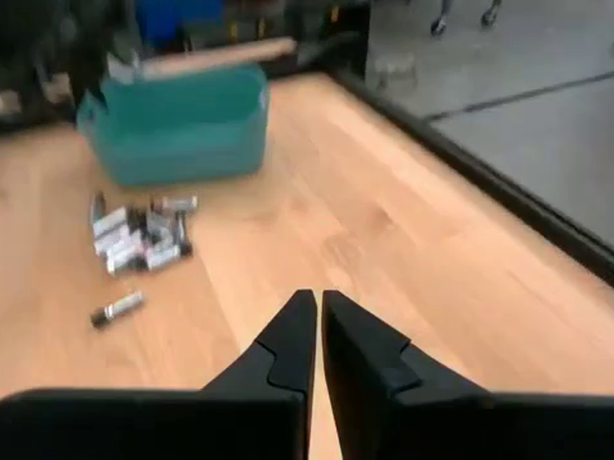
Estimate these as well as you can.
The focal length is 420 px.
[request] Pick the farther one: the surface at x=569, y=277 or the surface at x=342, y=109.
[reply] The surface at x=342, y=109.
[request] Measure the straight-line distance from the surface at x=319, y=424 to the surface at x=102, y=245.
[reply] 0.251 m.
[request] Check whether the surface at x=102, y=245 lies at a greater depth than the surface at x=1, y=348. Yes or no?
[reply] Yes.
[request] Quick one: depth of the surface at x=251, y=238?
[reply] 0.397 m.
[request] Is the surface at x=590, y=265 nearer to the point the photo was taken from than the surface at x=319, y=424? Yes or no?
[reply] No.
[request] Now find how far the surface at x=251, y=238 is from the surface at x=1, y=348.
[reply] 0.221 m.
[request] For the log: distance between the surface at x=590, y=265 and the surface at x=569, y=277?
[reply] 0.024 m.
